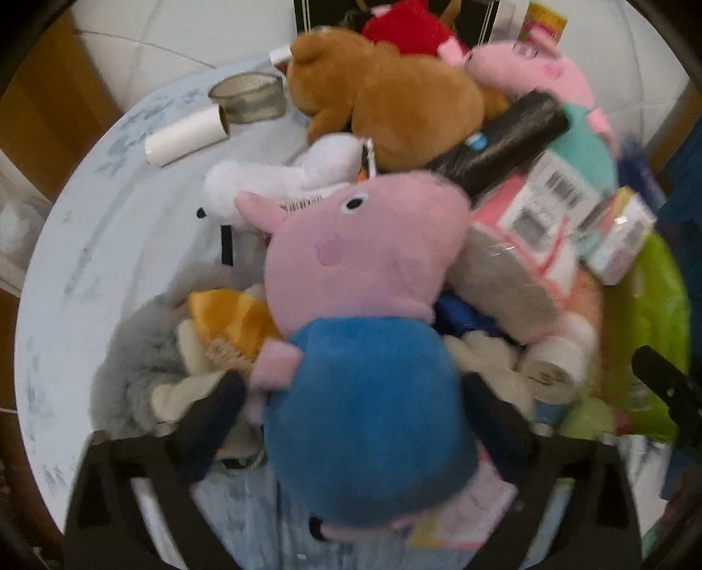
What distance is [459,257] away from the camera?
0.14 metres

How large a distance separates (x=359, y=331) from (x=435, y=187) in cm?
7.4

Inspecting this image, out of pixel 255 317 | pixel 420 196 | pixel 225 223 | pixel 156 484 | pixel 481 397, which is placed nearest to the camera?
pixel 156 484

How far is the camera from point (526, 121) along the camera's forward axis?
12.2cm

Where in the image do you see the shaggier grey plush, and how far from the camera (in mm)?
[131, 364], 109 mm

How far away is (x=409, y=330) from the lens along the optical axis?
0.326 ft

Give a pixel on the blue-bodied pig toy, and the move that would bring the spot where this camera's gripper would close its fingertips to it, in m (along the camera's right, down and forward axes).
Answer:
(368, 394), offset (0.006, -0.003, -0.047)

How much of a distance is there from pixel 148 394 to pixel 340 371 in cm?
10.5

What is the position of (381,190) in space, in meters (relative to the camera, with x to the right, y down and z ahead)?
(0.014, -0.048, 0.113)

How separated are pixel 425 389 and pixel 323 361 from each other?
0.04 m

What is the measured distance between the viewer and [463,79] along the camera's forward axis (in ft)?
0.47

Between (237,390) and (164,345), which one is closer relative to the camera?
(237,390)

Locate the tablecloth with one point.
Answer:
(109, 228)

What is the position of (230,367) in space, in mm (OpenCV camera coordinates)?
(-57, 33, 117)

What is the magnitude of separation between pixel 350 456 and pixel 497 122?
20.1 centimetres

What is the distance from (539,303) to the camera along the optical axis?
4.56 inches

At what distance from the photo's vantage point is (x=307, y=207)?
13.1 cm

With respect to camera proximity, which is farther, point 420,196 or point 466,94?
point 466,94

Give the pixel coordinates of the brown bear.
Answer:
(395, 87)

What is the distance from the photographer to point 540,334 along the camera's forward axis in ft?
0.41

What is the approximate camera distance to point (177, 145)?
0.21 m
